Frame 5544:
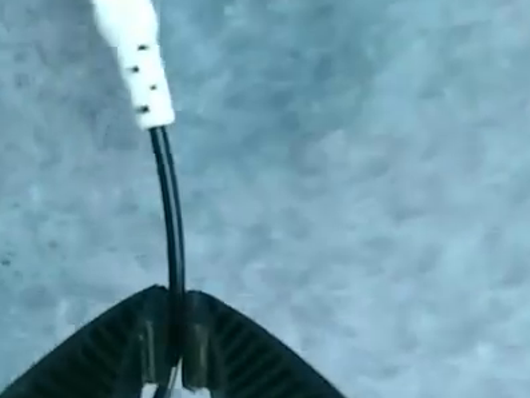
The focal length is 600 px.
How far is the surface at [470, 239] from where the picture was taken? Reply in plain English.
Along the camera's viewing axis, the surface at [470, 239] is 14.7 cm out.
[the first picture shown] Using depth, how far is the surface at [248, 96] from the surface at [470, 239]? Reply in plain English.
From the surface at [248, 96] to the surface at [470, 239] it is 6.3 cm.
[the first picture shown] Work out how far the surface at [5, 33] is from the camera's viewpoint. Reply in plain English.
Looking through the camera, the surface at [5, 33] is about 12.5 cm away.
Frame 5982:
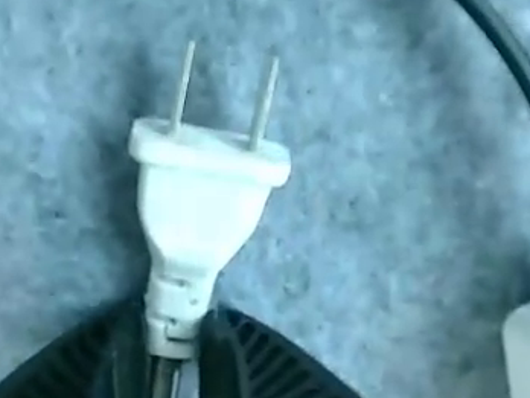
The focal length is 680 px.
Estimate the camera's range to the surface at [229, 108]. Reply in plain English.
The range from the camera to the surface at [229, 108] is 13.5 cm.
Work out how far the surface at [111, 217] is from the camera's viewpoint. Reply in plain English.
The camera sees the surface at [111, 217] at a depth of 13.7 cm.
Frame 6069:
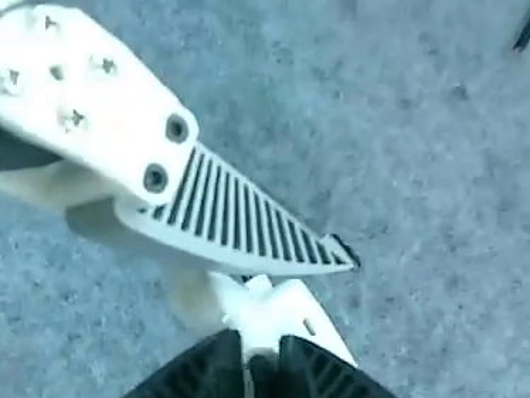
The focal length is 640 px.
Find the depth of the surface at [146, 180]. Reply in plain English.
The surface at [146, 180] is at a depth of 12.3 cm.
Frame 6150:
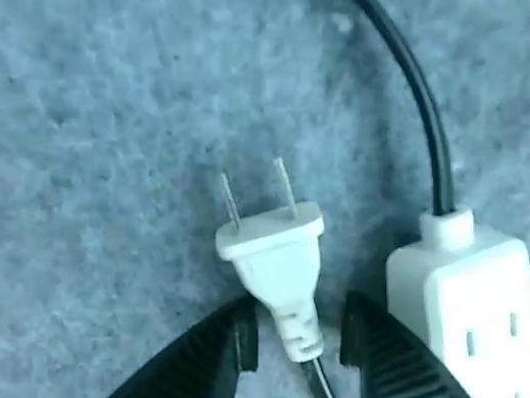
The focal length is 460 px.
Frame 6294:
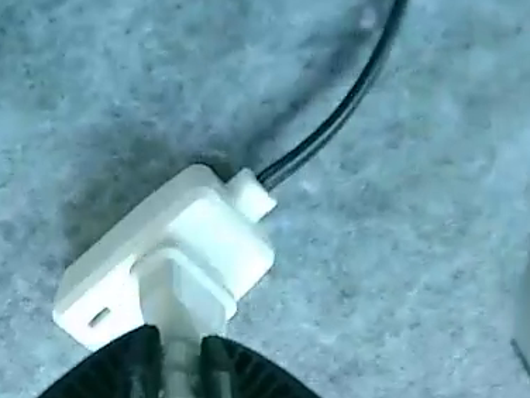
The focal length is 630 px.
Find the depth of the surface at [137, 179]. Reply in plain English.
The surface at [137, 179] is at a depth of 15.5 cm.
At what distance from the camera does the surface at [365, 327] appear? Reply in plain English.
In camera coordinates, the surface at [365, 327] has a depth of 18.2 cm.
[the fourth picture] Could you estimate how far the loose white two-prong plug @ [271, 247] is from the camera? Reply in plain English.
The loose white two-prong plug @ [271, 247] sits 10.3 cm from the camera.
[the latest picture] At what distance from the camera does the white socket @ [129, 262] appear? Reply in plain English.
Relative to the camera, the white socket @ [129, 262] sits at a depth of 14.4 cm.
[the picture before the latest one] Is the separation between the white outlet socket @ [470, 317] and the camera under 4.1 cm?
no
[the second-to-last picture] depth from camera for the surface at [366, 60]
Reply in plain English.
The surface at [366, 60] appears at a camera distance of 9.7 cm.
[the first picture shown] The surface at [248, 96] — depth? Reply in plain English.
The range from the camera to the surface at [248, 96] is 13.1 cm.
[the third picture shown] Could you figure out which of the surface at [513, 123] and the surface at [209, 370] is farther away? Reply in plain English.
Between the surface at [513, 123] and the surface at [209, 370], the object deeper in the scene is the surface at [513, 123].
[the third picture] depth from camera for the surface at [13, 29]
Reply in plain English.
The estimated depth of the surface at [13, 29] from the camera is 10.3 cm.
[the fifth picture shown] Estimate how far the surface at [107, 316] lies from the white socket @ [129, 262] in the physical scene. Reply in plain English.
The 3D distance between the white socket @ [129, 262] and the surface at [107, 316] comes to 1.5 cm.
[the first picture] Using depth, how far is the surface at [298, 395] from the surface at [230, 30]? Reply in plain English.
The real-world distance between the surface at [298, 395] and the surface at [230, 30] is approximately 7.3 cm.
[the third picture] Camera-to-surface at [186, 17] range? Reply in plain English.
The surface at [186, 17] appears at a camera distance of 25.8 cm.
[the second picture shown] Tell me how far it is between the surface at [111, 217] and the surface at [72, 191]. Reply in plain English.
The real-world distance between the surface at [111, 217] and the surface at [72, 191] is approximately 0.9 cm.
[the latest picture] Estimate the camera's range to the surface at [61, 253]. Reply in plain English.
Looking through the camera, the surface at [61, 253] is about 16.0 cm away.
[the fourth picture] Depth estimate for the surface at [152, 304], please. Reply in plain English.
The distance from the camera to the surface at [152, 304] is 11.5 cm.
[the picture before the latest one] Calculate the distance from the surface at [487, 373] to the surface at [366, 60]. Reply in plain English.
Taking depth into account, the surface at [487, 373] and the surface at [366, 60] are 7.5 cm apart.
